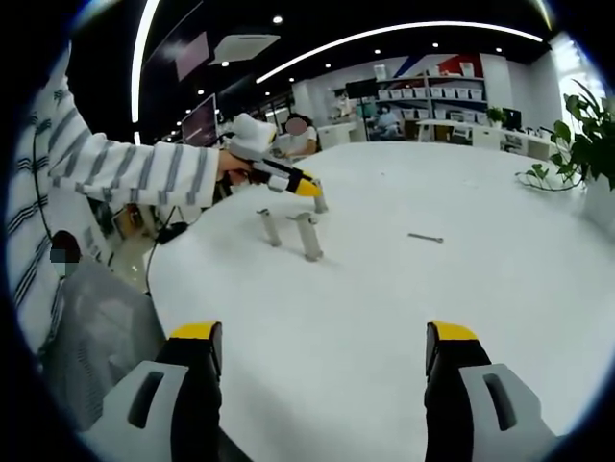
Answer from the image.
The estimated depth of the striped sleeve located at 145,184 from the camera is 0.23 meters.
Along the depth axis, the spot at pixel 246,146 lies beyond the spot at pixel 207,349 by 0.22 meters.
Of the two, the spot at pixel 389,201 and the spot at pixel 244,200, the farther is the spot at pixel 244,200.
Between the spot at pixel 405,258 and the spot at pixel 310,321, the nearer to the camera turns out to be the spot at pixel 310,321.
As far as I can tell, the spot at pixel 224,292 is 0.26 meters from the camera.
